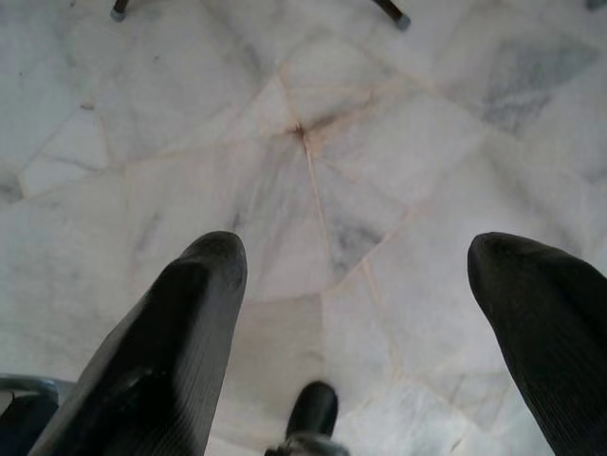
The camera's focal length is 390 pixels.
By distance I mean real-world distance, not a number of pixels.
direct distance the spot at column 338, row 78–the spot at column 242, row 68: 21.1 cm
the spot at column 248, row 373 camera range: 66.4 cm
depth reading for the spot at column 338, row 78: 79.3 cm
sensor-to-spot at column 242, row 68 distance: 83.1 cm
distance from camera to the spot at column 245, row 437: 64.0 cm
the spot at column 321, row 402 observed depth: 62.2 cm
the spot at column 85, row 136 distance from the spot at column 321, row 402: 73.0 cm
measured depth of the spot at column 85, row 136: 83.7 cm
